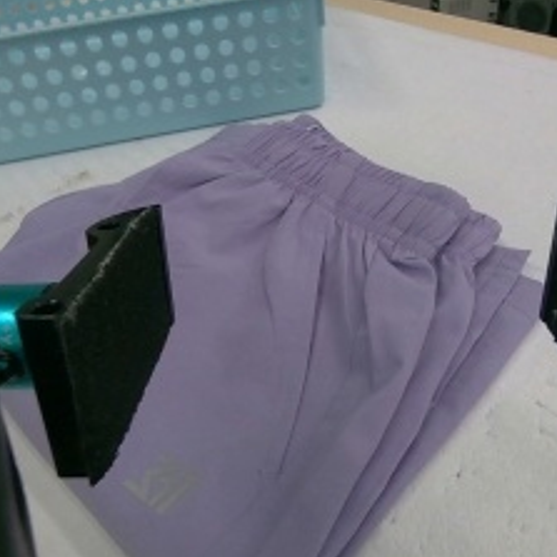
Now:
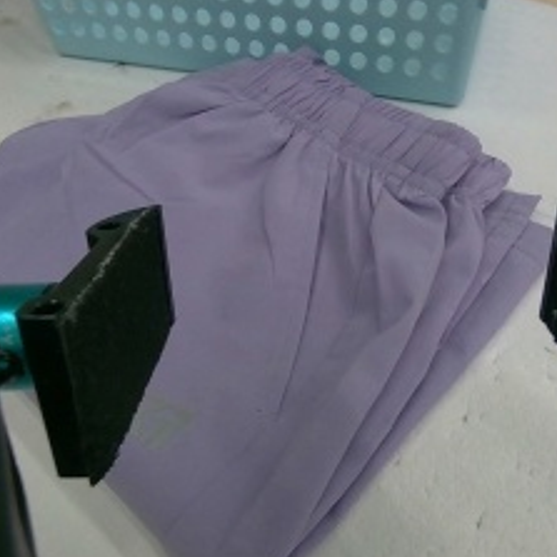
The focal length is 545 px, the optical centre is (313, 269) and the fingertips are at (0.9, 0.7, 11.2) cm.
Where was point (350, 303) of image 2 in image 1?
[346, 364]
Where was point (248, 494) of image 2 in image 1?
[249, 554]
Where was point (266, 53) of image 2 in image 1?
[268, 119]
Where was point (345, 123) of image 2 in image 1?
[341, 187]
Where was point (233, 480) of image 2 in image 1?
[235, 541]
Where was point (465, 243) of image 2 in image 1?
[456, 301]
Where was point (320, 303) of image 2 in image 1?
[318, 364]
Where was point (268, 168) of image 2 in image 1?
[269, 233]
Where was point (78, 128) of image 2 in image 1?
[95, 200]
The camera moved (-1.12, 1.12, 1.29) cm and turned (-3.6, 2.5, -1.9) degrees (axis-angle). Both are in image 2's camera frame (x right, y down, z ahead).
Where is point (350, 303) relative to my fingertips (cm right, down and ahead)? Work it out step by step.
Match in image 1: (346, 364)
Lens distortion: small
With the camera's turn undone = (346, 364) rotated by (3.6, -2.5, 1.9) degrees = (319, 330)
Disparity in x = 319 − 350 = -31 px
Pixels from centre = 319 − 313 = 6 px
Depth = (focal length × move right − pixels from centre × move ahead) / disparity = (545 × (-1.12) − 6 × 1.29) / (-31) = (-610.4 − 7.74) / (-31) = -618.14 / (-31) = 19.9 cm
Right of the camera = (x − centre x) × depth / focal length = (350 − 313) × 19.9 / 545 = 1.4 cm
Down from the camera = (y − centre y) × depth / focal length = (303 − 269) × 19.9 / 545 = 1.2 cm
From the fingertips = (right, down, depth) − fingertips = (1.4, 1.2, 19.9) − (0.9, 0.7, 11.2) = (0.5, 0.5, 8.7) cm
If I closed now, would that point be between the fingertips? no
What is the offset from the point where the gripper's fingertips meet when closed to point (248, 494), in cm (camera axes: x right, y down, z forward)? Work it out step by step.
Match in image 1: (249, 554)
Lens distortion: small
With the camera's turn undone = (249, 554) rotated by (3.6, -2.5, 1.9) degrees = (218, 511)
Disparity in x = 218 − 248 = -30 px
Pixels from centre = 218 − 313 = -95 px
Depth = (focal length × move right − pixels from centre × move ahead) / disparity = (545 × (-1.12) − (-95) × 1.29) / (-30) = (-610.4 − (-122.55)) / (-30) = -487.85 / (-30) = 16.3 cm
Right of the camera = (x − centre x) × depth / focal length = (248 − 313) × 16.3 / 545 = -1.9 cm
Down from the camera = (y − centre y) × depth / focal length = (494 − 269) × 16.3 / 545 = 6.7 cm
From the fingertips = (right, down, depth) − fingertips = (-1.9, 6.7, 16.3) − (0.9, 0.7, 11.2) = (-2.8, 6.0, 5.1) cm
If I closed now, would that point be between the fingertips? no
